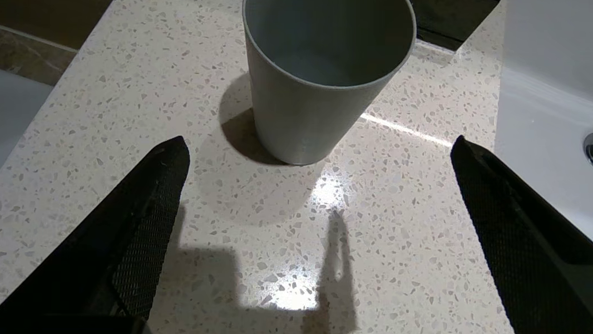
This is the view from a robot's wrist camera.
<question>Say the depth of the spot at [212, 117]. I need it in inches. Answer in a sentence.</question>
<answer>The camera is separated from the spot at [212, 117] by 9.9 in.</answer>
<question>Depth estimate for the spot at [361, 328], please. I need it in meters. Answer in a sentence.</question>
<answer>Looking through the camera, the spot at [361, 328] is about 0.217 m away.</answer>
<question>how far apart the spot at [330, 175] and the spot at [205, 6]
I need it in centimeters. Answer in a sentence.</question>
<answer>Going straight from the spot at [330, 175] to the spot at [205, 6] covers 16.7 cm.</answer>
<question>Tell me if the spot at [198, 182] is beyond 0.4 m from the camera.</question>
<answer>No.</answer>
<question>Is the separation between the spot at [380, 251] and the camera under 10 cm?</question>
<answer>No.</answer>
